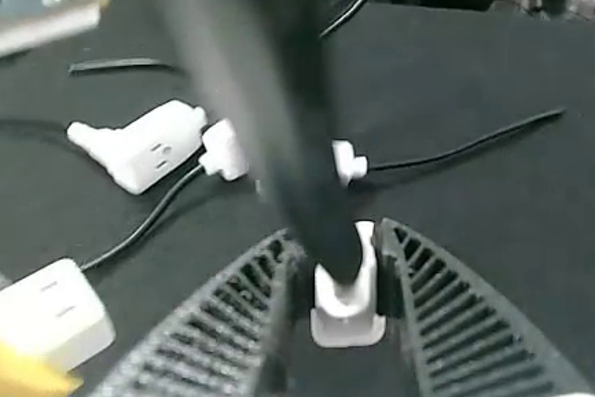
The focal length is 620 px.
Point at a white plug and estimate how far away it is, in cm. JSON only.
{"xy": [139, 153], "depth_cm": 30.0}
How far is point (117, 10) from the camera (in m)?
0.43
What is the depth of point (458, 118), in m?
0.35
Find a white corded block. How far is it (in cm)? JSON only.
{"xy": [51, 315], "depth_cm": 20.9}
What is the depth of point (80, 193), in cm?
32.6
